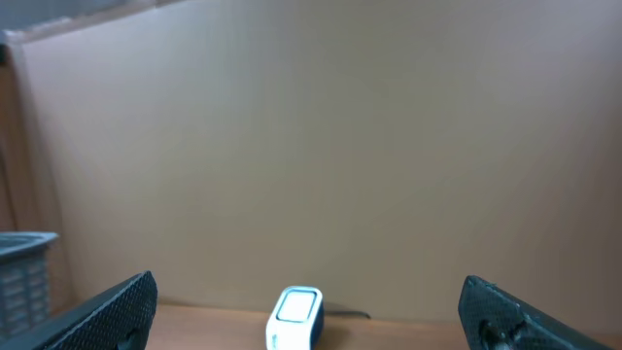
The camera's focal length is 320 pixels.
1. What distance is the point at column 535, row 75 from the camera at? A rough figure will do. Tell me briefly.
Looks like 0.53 m.
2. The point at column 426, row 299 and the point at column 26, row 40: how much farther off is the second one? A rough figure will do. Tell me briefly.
0.25 m behind.
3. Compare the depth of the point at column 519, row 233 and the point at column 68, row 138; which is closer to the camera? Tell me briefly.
The point at column 519, row 233, it seems.
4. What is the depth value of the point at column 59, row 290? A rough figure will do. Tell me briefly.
0.94 m.
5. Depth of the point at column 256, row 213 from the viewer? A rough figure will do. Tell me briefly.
Looks like 0.74 m.
